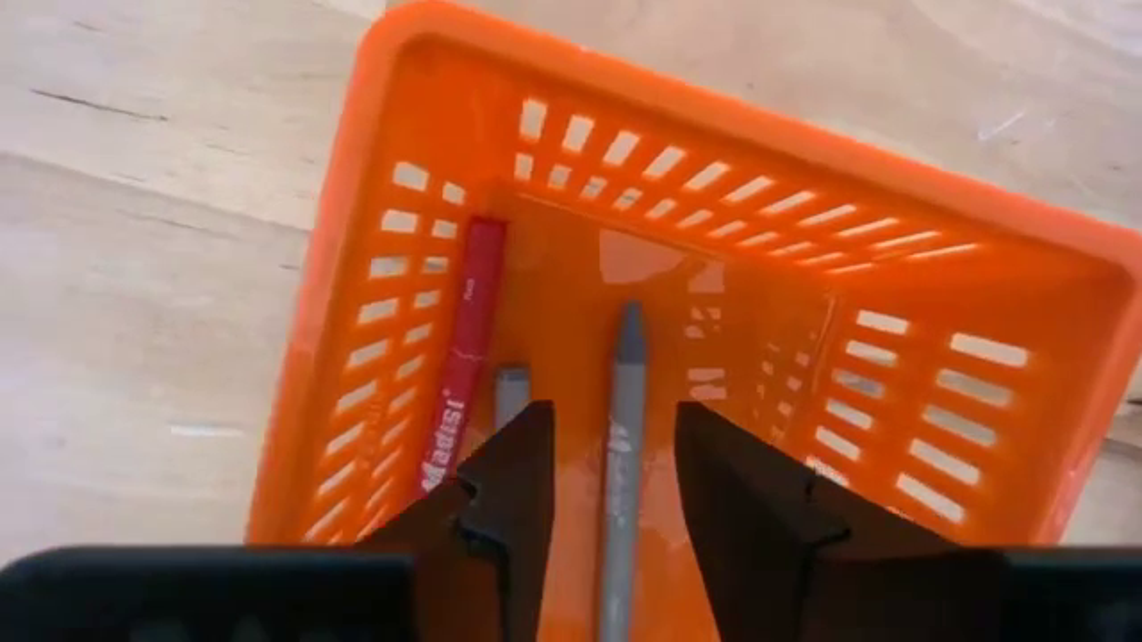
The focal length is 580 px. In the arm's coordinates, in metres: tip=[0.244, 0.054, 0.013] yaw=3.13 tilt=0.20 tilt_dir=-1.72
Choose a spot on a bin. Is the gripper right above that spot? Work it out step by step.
Bin: at (1000, 241)
Where the gripper would land: (610, 393)
Error right in the picture ≈ 0.054 m
Error up in the picture ≈ 0.035 m
Picture right, in the arm's axes = (cos(yaw), sin(yaw)) = (cos(3.13), sin(3.13)) = (-1.000, 0.012)
Picture up, in the arm's axes = (-sin(yaw), cos(yaw)) = (-0.012, -1.000)
Move = error right × picture right + error up × picture up = 0.054 × (-1.000, 0.012) + 0.035 × (-0.012, -1.000) = (-0.054, -0.034) m
New position = tip + move = (0.244, 0.054) + (-0.054, -0.034) = (0.190, 0.020) m
Distance to move = √((-0.054)² + (-0.034)²) = 0.064 m
Lined up (within 0.02 m)? 0.064 ≥ 0.02, so no
